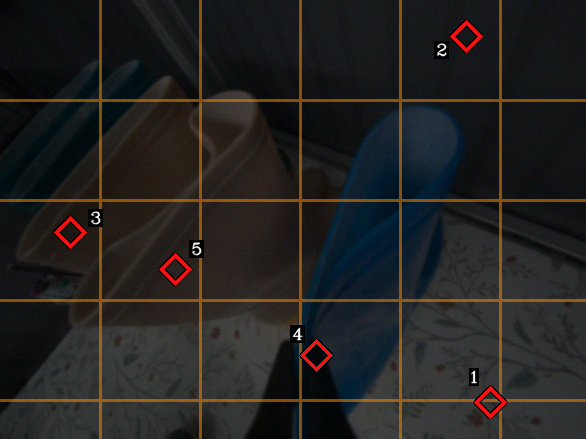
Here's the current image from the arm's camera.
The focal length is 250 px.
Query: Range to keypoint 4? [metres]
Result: 0.080
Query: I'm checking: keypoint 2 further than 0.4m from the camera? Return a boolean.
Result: false
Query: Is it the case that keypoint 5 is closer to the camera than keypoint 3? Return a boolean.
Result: true
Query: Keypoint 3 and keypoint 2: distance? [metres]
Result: 0.351
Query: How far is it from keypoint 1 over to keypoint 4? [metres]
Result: 0.291
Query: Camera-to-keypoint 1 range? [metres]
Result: 0.248
